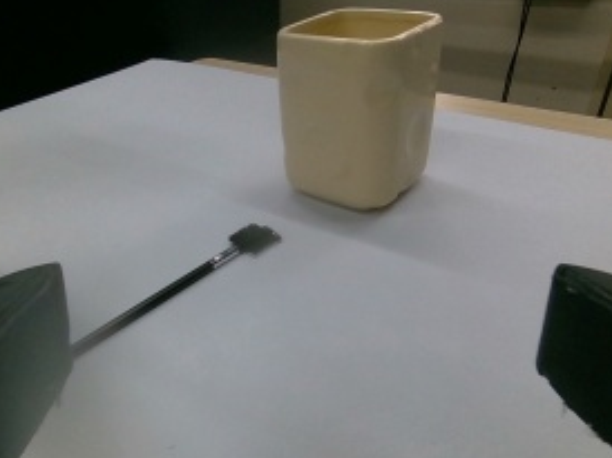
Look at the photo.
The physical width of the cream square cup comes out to 95 mm.
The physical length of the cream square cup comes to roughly 137 mm.
